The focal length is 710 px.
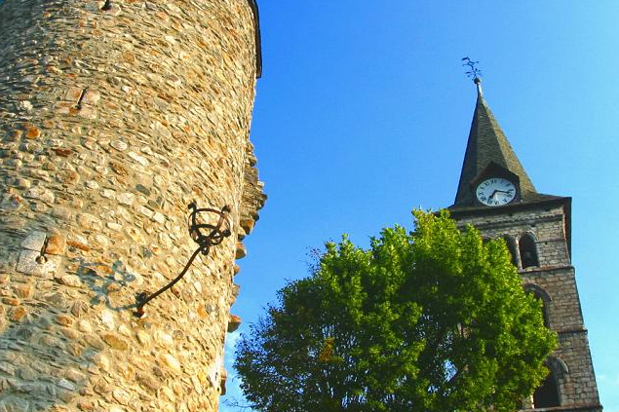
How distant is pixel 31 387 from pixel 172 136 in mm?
2976

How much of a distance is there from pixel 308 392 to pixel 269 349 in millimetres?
1651

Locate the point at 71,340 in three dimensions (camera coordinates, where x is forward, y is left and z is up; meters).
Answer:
(5.70, 1.89, -1.06)

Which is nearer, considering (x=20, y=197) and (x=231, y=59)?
(x=20, y=197)

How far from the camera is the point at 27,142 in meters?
6.73

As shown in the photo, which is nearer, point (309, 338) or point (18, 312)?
point (18, 312)

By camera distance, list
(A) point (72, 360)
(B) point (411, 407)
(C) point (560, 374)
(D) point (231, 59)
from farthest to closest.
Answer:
(C) point (560, 374), (B) point (411, 407), (D) point (231, 59), (A) point (72, 360)

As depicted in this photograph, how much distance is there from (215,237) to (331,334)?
33.1 feet

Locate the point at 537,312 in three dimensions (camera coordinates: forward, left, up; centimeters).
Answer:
(1800, -568, -264)

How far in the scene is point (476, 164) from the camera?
3473cm

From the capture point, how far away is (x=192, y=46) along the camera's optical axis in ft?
27.4

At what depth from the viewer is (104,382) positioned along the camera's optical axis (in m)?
5.71

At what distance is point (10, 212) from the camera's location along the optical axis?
6.22 meters

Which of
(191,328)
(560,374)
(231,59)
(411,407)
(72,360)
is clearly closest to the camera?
(72,360)

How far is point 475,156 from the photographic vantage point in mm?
35366

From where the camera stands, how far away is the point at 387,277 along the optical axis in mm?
16314

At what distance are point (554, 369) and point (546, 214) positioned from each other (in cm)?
718

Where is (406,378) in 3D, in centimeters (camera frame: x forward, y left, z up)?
(1500, -199, -356)

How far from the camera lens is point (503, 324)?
16046 mm

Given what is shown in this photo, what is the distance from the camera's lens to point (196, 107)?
312 inches

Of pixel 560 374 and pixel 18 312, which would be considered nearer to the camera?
pixel 18 312

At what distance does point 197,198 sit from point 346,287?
9.25 m

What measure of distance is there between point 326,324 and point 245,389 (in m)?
2.44
